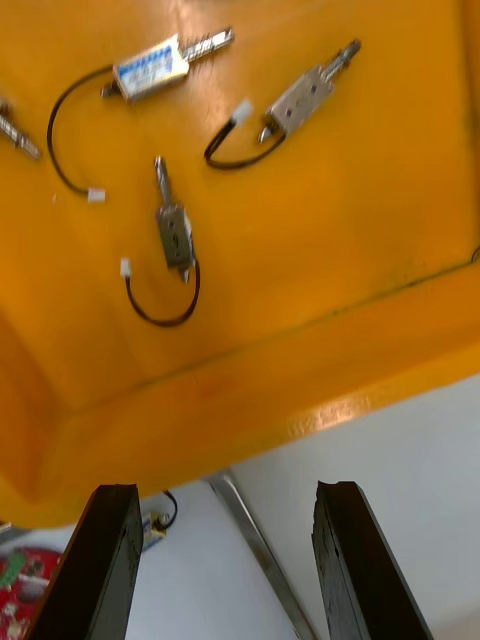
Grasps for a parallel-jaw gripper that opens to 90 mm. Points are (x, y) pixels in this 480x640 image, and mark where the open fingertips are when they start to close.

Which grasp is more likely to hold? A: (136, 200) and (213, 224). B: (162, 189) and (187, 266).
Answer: A

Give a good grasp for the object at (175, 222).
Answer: [[136, 227], [210, 213]]

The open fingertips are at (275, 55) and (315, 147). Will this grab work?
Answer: Yes

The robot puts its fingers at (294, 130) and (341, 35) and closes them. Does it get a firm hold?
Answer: No

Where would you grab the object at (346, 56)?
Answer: [[273, 64], [324, 128]]

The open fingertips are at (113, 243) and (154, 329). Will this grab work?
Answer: Yes

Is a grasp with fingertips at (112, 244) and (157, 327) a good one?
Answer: Yes

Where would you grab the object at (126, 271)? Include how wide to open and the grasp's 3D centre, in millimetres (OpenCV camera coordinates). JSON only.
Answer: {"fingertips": [[109, 296], [157, 280]], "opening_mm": 27, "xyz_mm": [-52, -12, 210]}

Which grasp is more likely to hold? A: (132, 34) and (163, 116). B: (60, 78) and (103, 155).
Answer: A

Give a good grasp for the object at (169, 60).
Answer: [[133, 30], [170, 116]]

